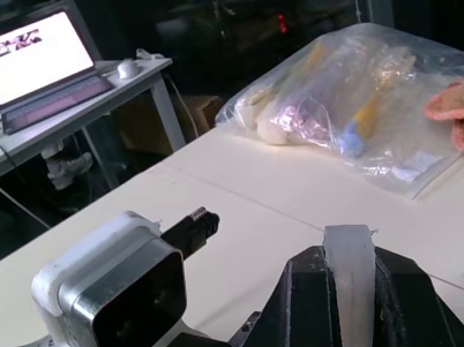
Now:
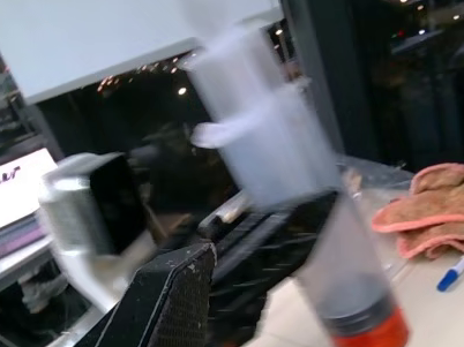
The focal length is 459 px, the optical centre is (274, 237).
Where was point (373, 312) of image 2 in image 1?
moved
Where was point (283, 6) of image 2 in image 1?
out of view
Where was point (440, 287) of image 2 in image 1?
out of view
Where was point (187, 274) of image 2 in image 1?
on the gripper
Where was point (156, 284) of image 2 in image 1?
on the gripper
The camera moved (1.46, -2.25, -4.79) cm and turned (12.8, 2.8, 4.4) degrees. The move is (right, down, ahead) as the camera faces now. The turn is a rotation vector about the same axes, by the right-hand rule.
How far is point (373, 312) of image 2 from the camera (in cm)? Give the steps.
Same point in image 1: it moved, so can't triangulate
Depth by eye ≈ 20.2 cm
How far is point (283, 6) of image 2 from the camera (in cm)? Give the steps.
Same point in image 1: out of view, so can't triangulate
Depth by eye ≈ 107.2 cm
